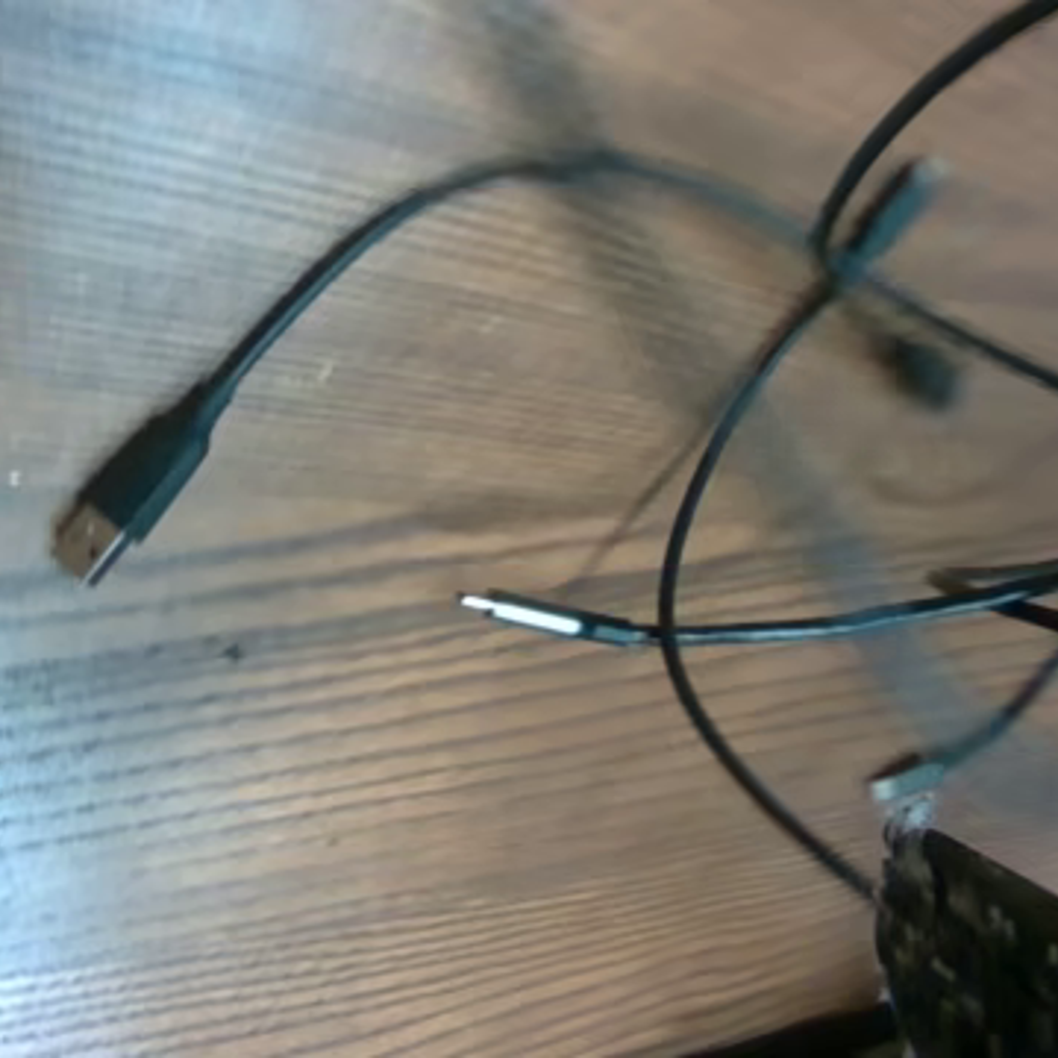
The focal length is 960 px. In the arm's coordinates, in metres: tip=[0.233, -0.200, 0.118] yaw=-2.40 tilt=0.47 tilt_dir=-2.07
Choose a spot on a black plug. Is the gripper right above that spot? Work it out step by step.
Black plug: pixel (110, 536)
Where the gripper would land: (163, 518)
Gap right in the image ≈ -0.011 m
Gap up in the image ≈ -0.003 m
Image right, in the arm's axes = (cos(yaw), sin(yaw)) = (cos(-2.40), sin(-2.40)) = (-0.737, -0.675)
Image up, in the arm's axes = (-sin(yaw), cos(yaw)) = (0.675, -0.737)
Move = gap right · image right + gap up · image up = -0.011 · (-0.737, -0.675) + (-0.003) · (0.675, -0.737) = (0.006, 0.010) m
New position = tip + move = (0.233, -0.200) + (0.006, 0.010) = (0.239, -0.190) m
Length of the move = √(0.006² + 0.010²) = 0.012 m
Lined up (within 0.02 m)? 0.012 < 0.02, so yes
